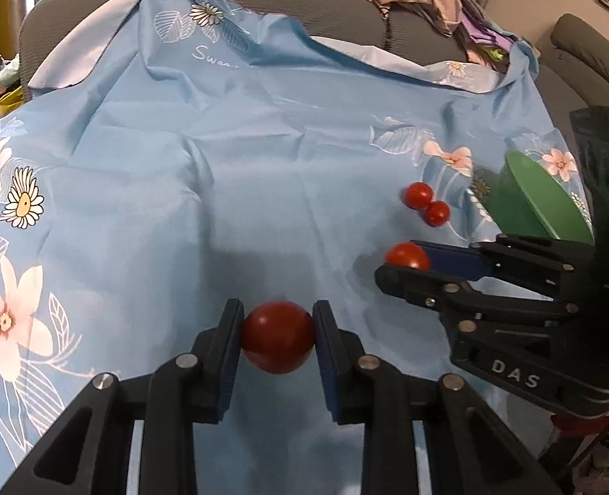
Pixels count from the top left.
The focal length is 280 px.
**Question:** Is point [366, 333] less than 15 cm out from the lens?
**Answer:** no

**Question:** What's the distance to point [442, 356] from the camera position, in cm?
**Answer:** 19 cm

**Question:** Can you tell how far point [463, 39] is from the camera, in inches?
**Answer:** 20 in

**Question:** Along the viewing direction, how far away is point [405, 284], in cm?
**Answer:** 14 cm

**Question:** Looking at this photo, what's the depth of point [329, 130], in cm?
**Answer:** 27 cm

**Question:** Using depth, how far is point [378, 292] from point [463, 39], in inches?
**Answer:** 30 in

